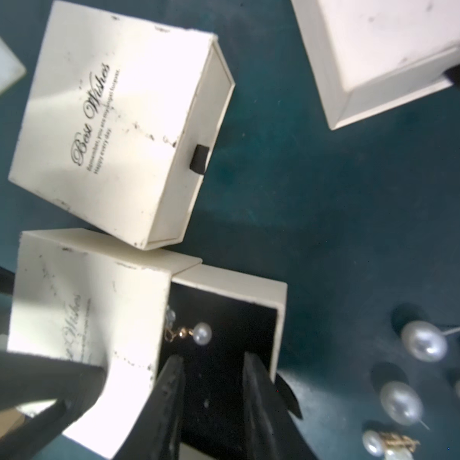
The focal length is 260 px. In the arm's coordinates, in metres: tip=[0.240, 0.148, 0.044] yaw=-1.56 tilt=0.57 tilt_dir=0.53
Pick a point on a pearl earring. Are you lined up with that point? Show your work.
Pearl earring: at (201, 332)
Going straight down, the gripper lands at: (205, 372)
Gap right in the picture: about -0.001 m
Gap up in the picture: about 0.014 m
Picture right, in the arm's axes = (cos(yaw), sin(yaw)) = (cos(-1.56), sin(-1.56)) = (0.011, -1.000)
Picture up, in the arm's axes = (-sin(yaw), cos(yaw)) = (1.000, 0.011)
Move = gap right * picture right + gap up * picture up = -0.001 * (0.011, -1.000) + 0.014 * (1.000, 0.011) = (0.014, 0.001) m
New position = tip + move = (0.240, 0.148) + (0.014, 0.001) = (0.254, 0.149) m
Distance to move = sqrt(0.014^2 + 0.001^2) = 0.014 m
Lined up (within 0.02 m)? 0.014 < 0.02, so yes
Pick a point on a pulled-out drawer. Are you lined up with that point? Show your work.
Pulled-out drawer: at (280, 311)
Going straight down, the gripper lands at: (205, 372)
Gap right in the picture: about 0.027 m
Gap up in the picture: about 0.024 m
Picture right, in the arm's axes = (cos(yaw), sin(yaw)) = (cos(-1.56), sin(-1.56)) = (0.011, -1.000)
Picture up, in the arm's axes = (-sin(yaw), cos(yaw)) = (1.000, 0.011)
Move = gap right * picture right + gap up * picture up = 0.027 * (0.011, -1.000) + 0.024 * (1.000, 0.011) = (0.024, -0.027) m
New position = tip + move = (0.240, 0.148) + (0.024, -0.027) = (0.264, 0.121) m
Distance to move = sqrt(0.024^2 + (-0.027)^2) = 0.036 m
Lined up (within 0.02 m)? 0.036 >= 0.02, so no
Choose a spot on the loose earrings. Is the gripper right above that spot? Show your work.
Loose earrings: at (423, 342)
Going straight down, the gripper lands at: (205, 372)
Gap right in the picture: about 0.078 m
Gap up in the picture: about 0.010 m
Picture right, in the arm's axes = (cos(yaw), sin(yaw)) = (cos(-1.56), sin(-1.56)) = (0.011, -1.000)
Picture up, in the arm's axes = (-sin(yaw), cos(yaw)) = (1.000, 0.011)
Move = gap right * picture right + gap up * picture up = 0.078 * (0.011, -1.000) + 0.010 * (1.000, 0.011) = (0.011, -0.078) m
New position = tip + move = (0.240, 0.148) + (0.011, -0.078) = (0.251, 0.070) m
Distance to move = sqrt(0.011^2 + (-0.078)^2) = 0.079 m
Lined up (within 0.02 m)? 0.079 >= 0.02, so no
